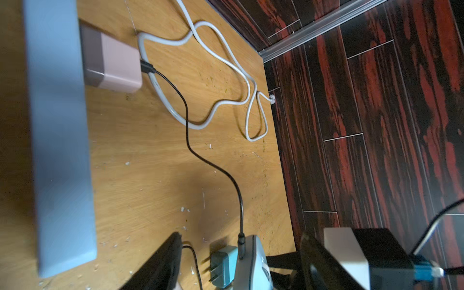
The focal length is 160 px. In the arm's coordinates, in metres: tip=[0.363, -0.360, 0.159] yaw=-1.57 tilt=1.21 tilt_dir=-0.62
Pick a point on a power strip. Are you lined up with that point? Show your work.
Power strip: pixel (60, 138)
Where the gripper would land if it went straight down: (122, 231)
Gap right in the image ~ -0.072 m
Gap up in the image ~ 0.058 m
Image right, in the arm's axes = (cos(yaw), sin(yaw)) = (cos(-1.57), sin(-1.57)) = (0.001, -1.000)
Image up, in the arm's axes = (-sin(yaw), cos(yaw)) = (1.000, 0.001)
Move = gap right * image right + gap up * image up = -0.072 * (0.001, -1.000) + 0.058 * (1.000, 0.001) = (0.058, 0.072) m
Target = tip + move = (0.363, -0.360) + (0.058, 0.072) = (0.421, -0.288) m
Length of the move = sqrt(0.058**2 + 0.072**2) = 0.092 m
Lined up (within 0.02 m)? 0.092 >= 0.02, so no
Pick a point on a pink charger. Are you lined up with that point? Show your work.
Pink charger: pixel (113, 65)
Where the gripper would land if it went straight down: (122, 231)
Gap right in the image ~ -0.061 m
Gap up in the image ~ 0.129 m
Image right, in the arm's axes = (cos(yaw), sin(yaw)) = (cos(-1.57), sin(-1.57)) = (0.001, -1.000)
Image up, in the arm's axes = (-sin(yaw), cos(yaw)) = (1.000, 0.001)
Move = gap right * image right + gap up * image up = -0.061 * (0.001, -1.000) + 0.129 * (1.000, 0.001) = (0.129, 0.061) m
Target = tip + move = (0.363, -0.360) + (0.129, 0.061) = (0.492, -0.299) m
Length of the move = sqrt(0.129**2 + 0.061**2) = 0.143 m
Lined up (within 0.02 m)? 0.143 >= 0.02, so no
